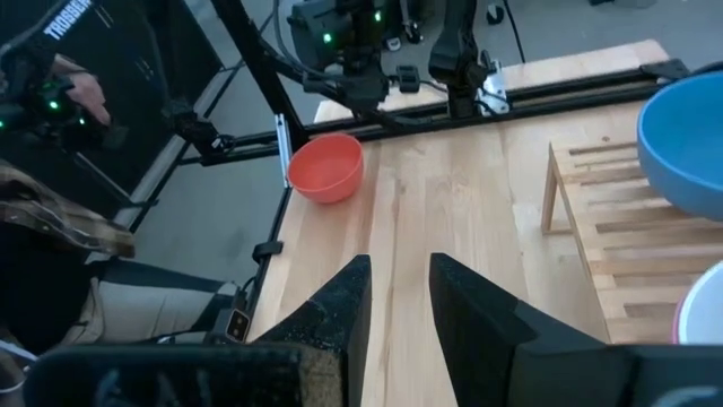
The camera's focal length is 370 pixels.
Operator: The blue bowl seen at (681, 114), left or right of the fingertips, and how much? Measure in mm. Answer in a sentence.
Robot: With respect to the gripper tips, the lateral displacement of the blue bowl seen at (681, 114) is 288 millimeters right.
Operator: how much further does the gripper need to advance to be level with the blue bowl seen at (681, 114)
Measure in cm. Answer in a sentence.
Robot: The approach depth from the fingertips to the blue bowl seen at (681, 114) is about 25.1 centimeters.
